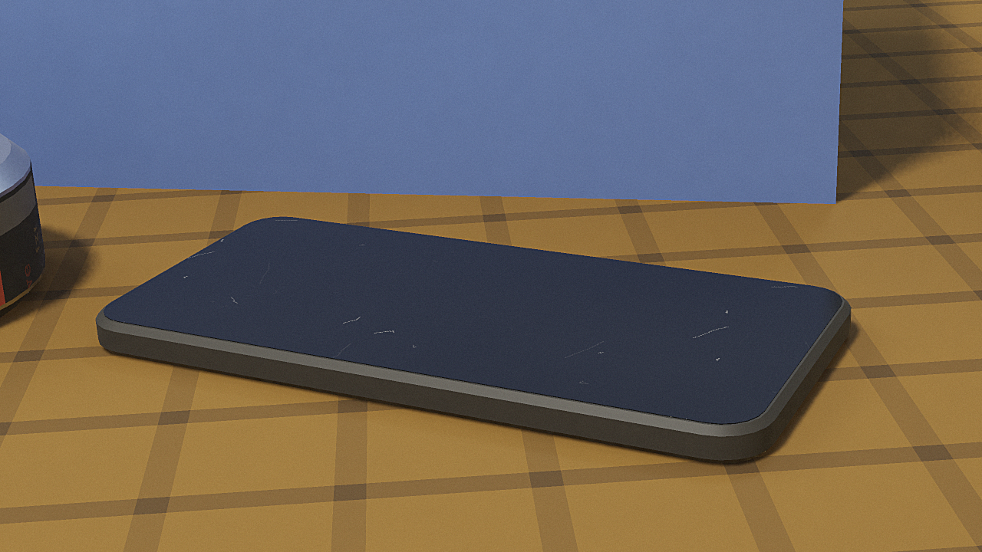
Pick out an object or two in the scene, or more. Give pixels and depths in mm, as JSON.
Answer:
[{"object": "phone", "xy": [493, 333], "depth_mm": 355}]

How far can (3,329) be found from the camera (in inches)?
15.36

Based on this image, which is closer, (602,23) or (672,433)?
(672,433)

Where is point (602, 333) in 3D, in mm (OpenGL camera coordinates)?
(24, -12, -353)

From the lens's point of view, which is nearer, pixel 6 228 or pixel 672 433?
pixel 672 433

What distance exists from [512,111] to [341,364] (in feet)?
0.432

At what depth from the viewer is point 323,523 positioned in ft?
0.983

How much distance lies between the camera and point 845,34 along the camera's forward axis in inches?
24.50

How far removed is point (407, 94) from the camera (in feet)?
1.505

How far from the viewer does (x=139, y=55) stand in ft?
1.540

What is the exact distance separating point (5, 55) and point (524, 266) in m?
0.181

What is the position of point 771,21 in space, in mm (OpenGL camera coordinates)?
(73, 66, -432)

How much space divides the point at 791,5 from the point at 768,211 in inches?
2.16

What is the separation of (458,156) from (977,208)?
14.1 centimetres

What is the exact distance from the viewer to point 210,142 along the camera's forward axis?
475mm

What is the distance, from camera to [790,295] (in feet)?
1.208

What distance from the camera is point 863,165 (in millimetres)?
477

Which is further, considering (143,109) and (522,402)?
(143,109)
